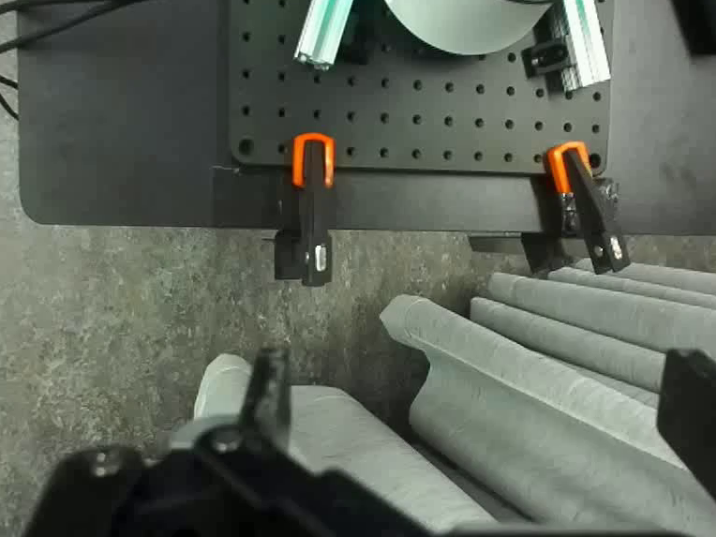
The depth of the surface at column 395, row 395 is 149.0 centimeters.
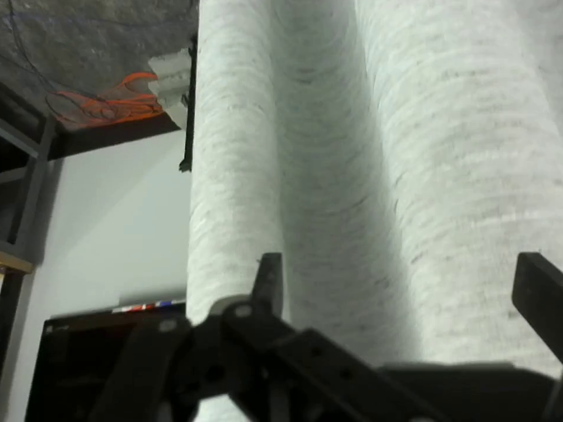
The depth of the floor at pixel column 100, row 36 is 206.7 centimeters.
